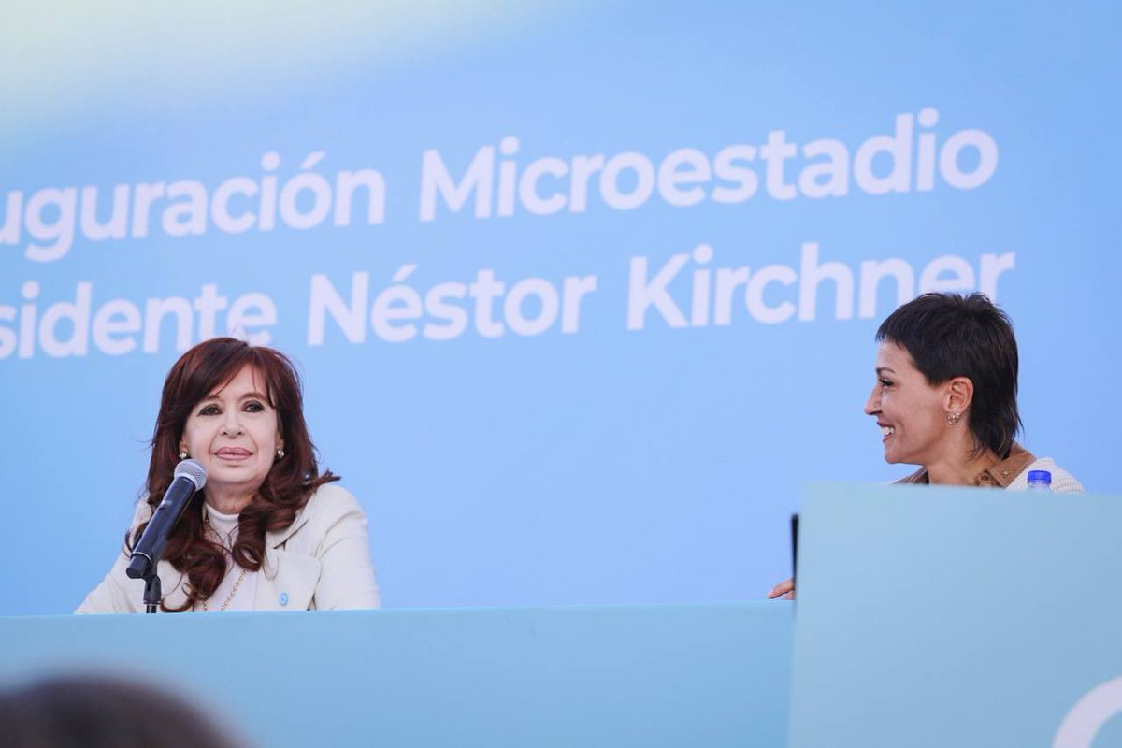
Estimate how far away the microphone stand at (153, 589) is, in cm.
493.7
